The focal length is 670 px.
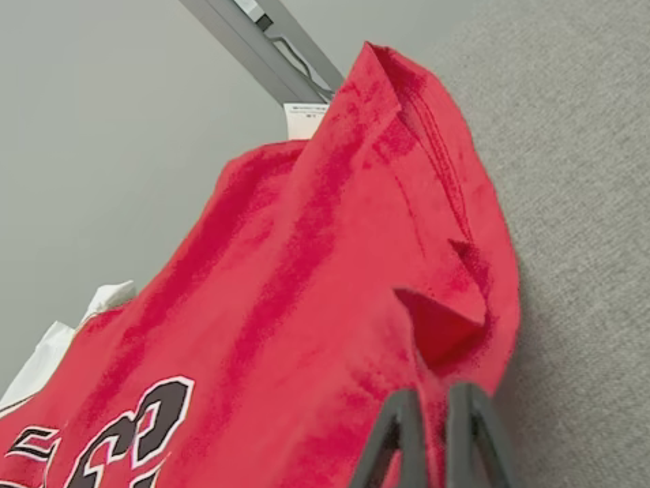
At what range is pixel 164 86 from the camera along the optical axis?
0.689 metres

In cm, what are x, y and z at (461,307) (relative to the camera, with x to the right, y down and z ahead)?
(3.8, 1.8, 18.1)

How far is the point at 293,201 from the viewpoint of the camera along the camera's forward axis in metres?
0.293

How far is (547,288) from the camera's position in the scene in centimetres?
17.6

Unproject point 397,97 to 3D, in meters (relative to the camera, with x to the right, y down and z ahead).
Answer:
(0.033, -0.064, 0.298)

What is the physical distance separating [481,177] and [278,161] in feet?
0.476

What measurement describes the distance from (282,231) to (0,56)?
0.497 m

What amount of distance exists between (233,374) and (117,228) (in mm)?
546

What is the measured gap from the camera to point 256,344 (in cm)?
25.7

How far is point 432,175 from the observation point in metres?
0.245

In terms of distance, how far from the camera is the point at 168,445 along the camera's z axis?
0.255 metres

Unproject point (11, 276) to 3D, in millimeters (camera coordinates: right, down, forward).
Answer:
(-339, 37, 786)

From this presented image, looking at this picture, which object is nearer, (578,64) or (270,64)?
(578,64)

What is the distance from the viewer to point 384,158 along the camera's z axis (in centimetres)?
27.6

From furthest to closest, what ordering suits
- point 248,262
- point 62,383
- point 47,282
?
point 47,282
point 62,383
point 248,262

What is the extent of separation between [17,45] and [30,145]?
3.82 inches

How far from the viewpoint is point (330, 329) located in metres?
0.228

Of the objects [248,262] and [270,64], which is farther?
[270,64]

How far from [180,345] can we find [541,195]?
0.176m

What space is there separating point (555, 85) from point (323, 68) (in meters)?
0.461

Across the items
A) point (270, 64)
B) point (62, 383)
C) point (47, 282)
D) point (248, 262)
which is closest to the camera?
point (248, 262)

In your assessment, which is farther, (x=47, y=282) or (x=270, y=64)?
(x=47, y=282)

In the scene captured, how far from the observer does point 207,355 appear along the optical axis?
0.902ft
